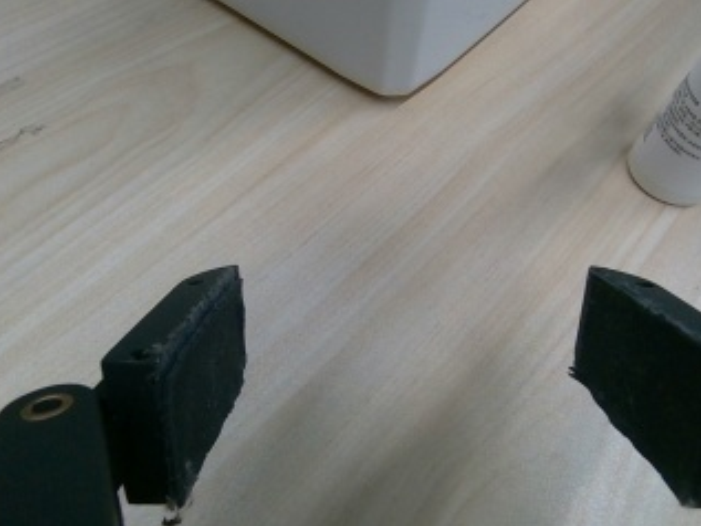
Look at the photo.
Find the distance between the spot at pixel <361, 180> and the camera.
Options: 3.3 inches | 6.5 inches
6.5 inches
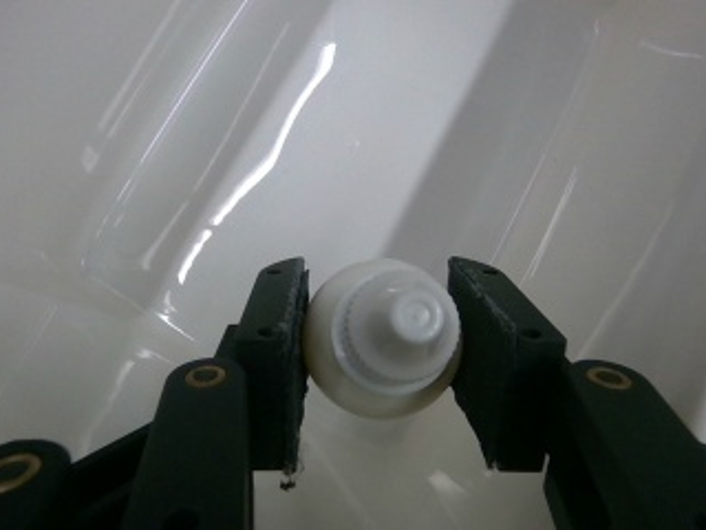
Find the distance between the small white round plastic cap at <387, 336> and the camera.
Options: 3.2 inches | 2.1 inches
3.2 inches
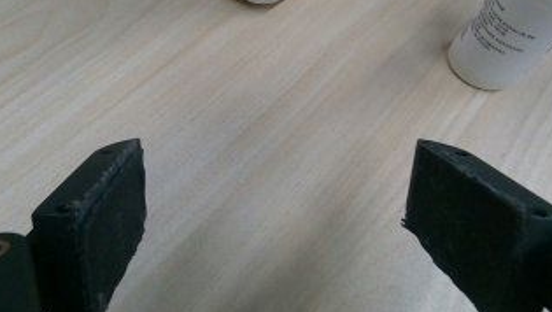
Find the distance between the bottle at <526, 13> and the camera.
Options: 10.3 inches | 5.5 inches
5.5 inches
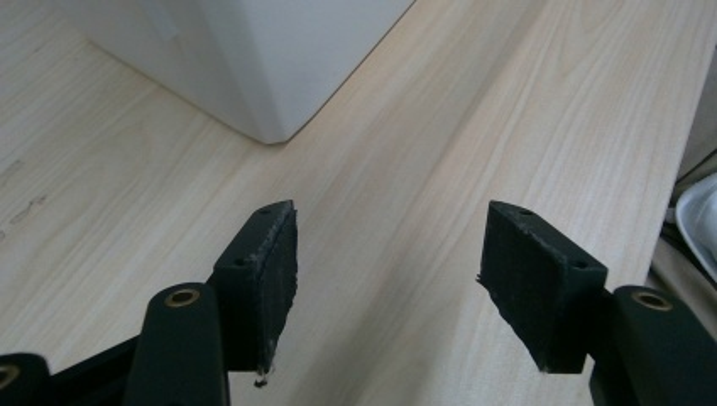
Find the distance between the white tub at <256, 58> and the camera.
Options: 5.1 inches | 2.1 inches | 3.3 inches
5.1 inches
